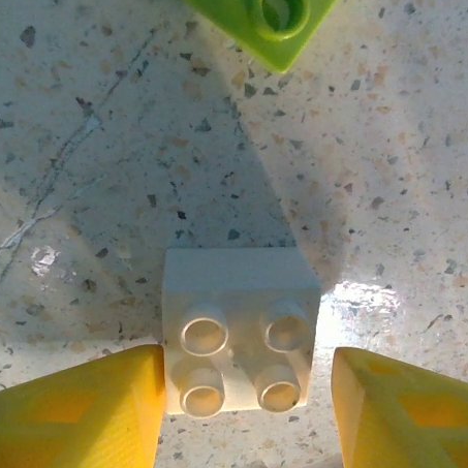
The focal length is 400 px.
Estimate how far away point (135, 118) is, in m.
0.082
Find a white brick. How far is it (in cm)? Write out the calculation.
Position in the image: (238, 330)
Opposite edges: (241, 248), (241, 410)
Apparent size = 410 − 248 = 162 px
Physical size ≈ 3.5 cm
Distance from the camera = focal length × physical size ÷ apparent size = 400 × 3.5 ÷ 162 = 8.6 cm
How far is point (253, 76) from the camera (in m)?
0.082
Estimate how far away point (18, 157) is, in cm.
8.2
